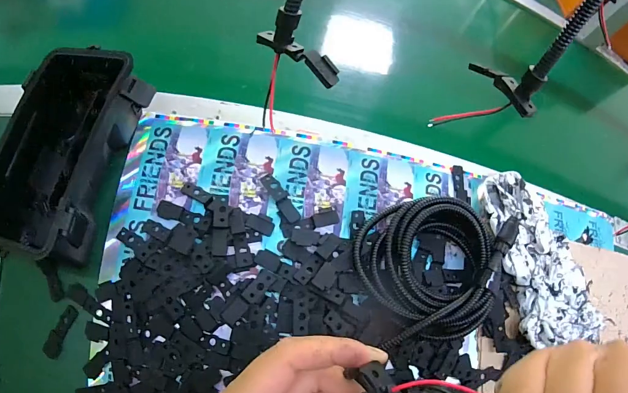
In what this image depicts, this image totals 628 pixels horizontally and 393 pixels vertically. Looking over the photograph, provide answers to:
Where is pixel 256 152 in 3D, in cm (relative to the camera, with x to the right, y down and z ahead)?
(-5.4, -4.2, 35.1)

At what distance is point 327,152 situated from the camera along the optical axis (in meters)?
0.36

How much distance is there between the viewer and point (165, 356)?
0.883ft

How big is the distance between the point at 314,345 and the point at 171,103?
0.954 feet

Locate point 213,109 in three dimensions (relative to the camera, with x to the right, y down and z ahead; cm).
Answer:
(-10.0, -8.9, 36.1)

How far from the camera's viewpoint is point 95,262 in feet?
0.94

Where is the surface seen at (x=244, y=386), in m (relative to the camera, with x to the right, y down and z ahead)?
(-0.034, 0.085, 0.154)

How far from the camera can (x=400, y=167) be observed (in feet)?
1.21

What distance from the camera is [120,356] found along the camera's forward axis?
0.26m

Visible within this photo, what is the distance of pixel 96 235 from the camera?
0.953ft

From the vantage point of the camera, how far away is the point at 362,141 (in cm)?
37.4

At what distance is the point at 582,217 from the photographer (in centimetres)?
39.0

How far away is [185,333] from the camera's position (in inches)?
11.00
